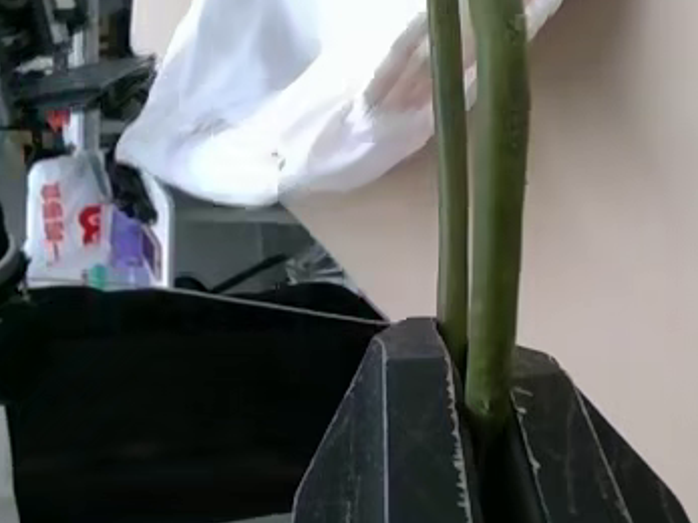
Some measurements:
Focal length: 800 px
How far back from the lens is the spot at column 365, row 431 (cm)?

Approx. 6.7 cm

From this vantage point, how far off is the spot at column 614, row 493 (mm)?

Approx. 62 mm

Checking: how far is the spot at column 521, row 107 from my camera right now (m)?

Approx. 0.066 m

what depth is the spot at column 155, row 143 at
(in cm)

Approx. 35.1 cm

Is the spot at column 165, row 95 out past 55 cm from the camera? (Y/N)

N

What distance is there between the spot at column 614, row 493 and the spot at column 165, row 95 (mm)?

Approx. 333 mm

